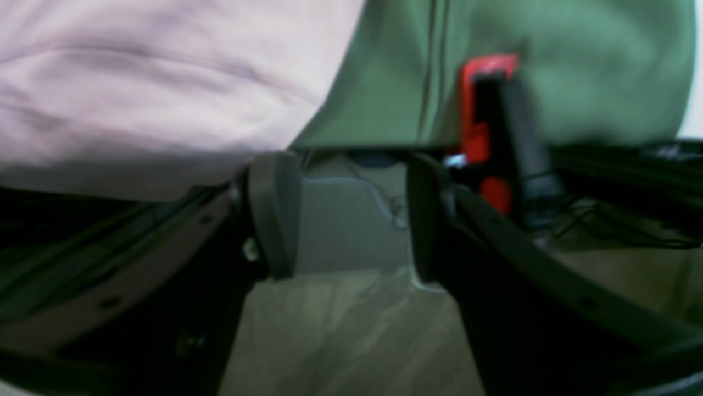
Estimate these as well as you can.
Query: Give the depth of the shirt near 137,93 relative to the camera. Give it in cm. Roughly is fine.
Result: 14
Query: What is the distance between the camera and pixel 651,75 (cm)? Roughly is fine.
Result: 18
